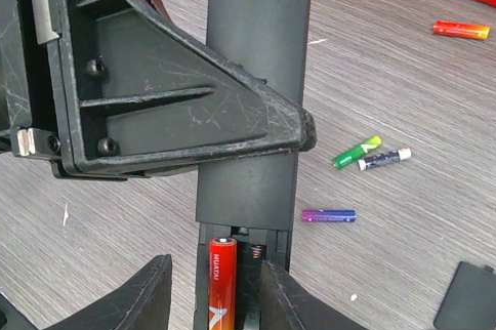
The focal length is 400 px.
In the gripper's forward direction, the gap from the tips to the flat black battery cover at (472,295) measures 6.6 cm.
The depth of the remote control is 15.0 cm.
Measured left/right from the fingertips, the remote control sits 1.4 cm to the right.
